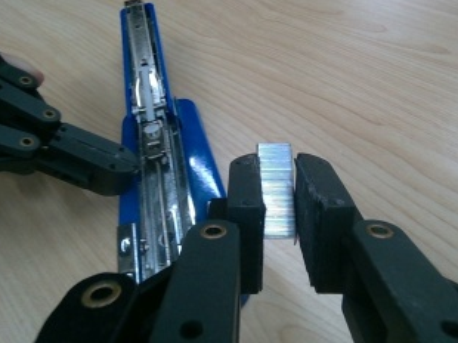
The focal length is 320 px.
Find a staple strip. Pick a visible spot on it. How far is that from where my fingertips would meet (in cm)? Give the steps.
Where the fingertips would meet: pixel (277, 189), depth ≈ 11.2 cm
Staple strip: pixel (277, 188), depth ≈ 9.6 cm
Ahead = object depth − fingertip depth = 9.6 − 11.2 = -1.6 cm
Right of the fingertips ≈ -0.1 cm
Down from the fingertips ≈ -0.2 cm
Distance = √(ahead² + right² + down²) = √((-1.6)² + (-0.1)² + (-0.2)²) = 1.6 cm
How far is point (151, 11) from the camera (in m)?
0.227
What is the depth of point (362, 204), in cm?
16.7
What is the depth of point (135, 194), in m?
0.160
